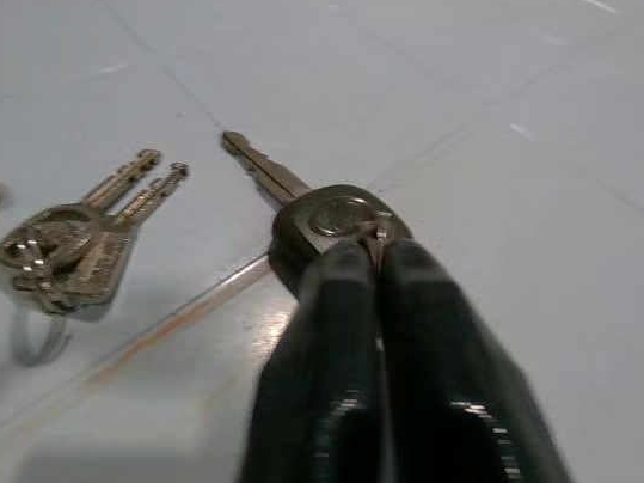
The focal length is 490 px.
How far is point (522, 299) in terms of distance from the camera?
0.418 feet

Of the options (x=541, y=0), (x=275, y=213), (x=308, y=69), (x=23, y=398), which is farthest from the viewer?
(x=541, y=0)

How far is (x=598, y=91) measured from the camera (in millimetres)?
225

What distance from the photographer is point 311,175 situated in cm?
14.9

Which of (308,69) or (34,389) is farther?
(308,69)

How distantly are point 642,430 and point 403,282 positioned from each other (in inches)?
2.74

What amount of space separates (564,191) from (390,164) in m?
0.061

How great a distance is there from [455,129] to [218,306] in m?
0.116

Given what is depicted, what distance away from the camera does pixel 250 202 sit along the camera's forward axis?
0.137 meters

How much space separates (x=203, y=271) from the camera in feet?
0.393

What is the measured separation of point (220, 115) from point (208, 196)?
0.143 ft

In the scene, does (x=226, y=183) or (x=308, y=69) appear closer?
(x=226, y=183)

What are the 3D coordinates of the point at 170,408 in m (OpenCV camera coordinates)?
(-0.031, 0.033, 0.098)

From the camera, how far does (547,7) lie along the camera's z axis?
305mm

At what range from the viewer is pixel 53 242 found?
117mm

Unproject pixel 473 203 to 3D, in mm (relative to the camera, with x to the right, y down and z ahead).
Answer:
(48, -12, 151)

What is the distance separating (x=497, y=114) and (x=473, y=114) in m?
0.011

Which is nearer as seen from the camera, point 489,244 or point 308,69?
point 489,244

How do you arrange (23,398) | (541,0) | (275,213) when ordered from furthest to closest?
(541,0), (275,213), (23,398)

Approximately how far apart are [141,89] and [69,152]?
0.137 ft

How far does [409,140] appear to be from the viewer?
0.172 m

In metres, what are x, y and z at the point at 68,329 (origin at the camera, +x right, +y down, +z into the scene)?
(-0.055, 0.019, 0.105)

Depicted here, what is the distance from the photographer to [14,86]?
0.535 feet
